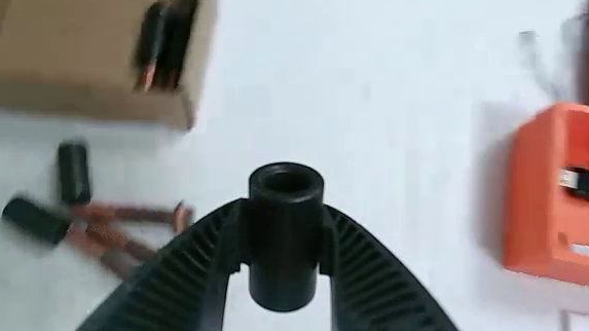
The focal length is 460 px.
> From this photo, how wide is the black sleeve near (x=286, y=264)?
~2.3 cm
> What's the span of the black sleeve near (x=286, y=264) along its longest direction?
~4.4 cm
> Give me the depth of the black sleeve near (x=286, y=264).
~13.1 cm
